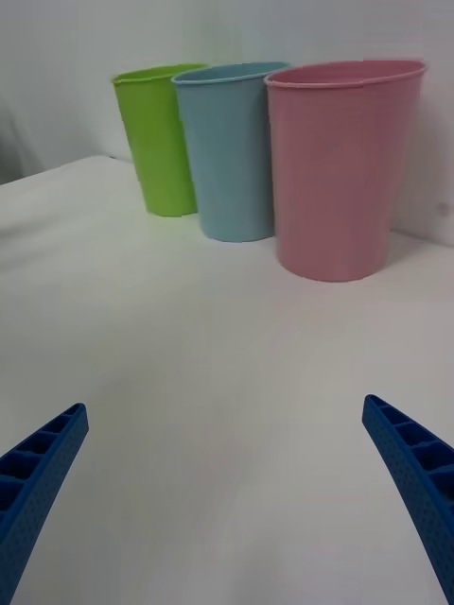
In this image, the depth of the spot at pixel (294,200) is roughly 0.430 metres.
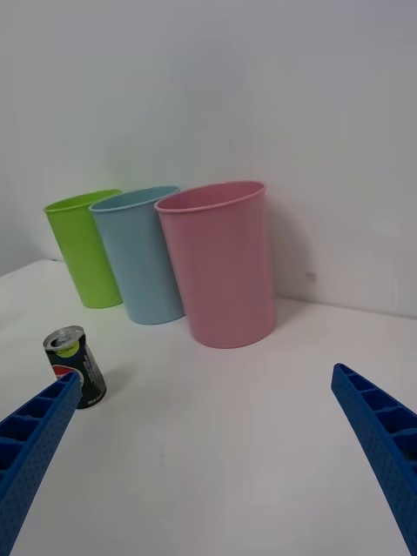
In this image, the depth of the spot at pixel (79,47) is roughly 0.660 metres.
